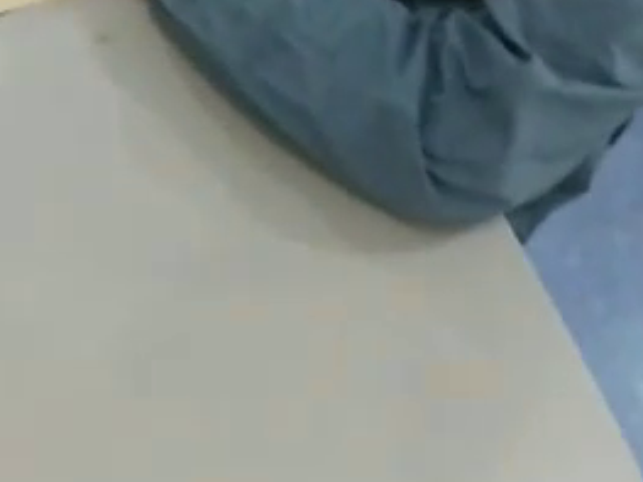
The point at (x=25, y=255) has a depth from the camera of 47 cm.
The photo places the point at (x=140, y=321) at a depth of 47 cm.
The range offset of the point at (x=155, y=55) beyond the point at (x=86, y=299) is 8 cm.
The camera is separated from the point at (x=338, y=448) by 47 cm.
The range from the camera to the point at (x=448, y=218) is 52 cm.
